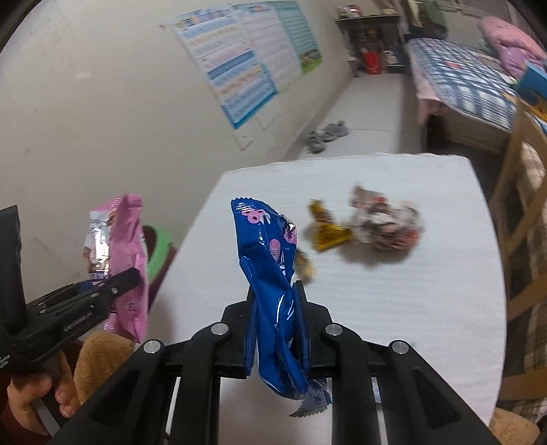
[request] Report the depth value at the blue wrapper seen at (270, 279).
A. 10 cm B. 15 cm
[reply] A
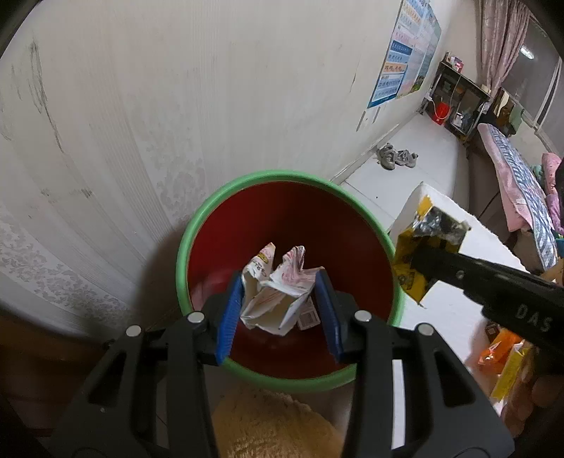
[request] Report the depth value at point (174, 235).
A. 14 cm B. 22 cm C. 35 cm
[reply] C
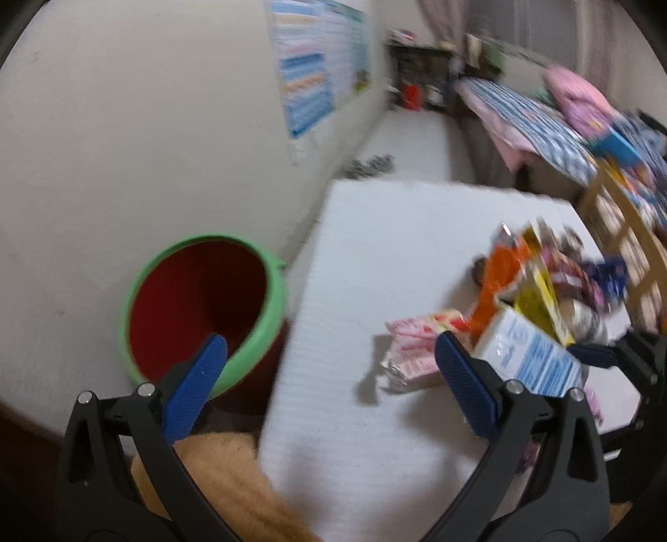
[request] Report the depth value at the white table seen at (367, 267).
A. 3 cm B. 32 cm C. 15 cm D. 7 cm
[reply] B
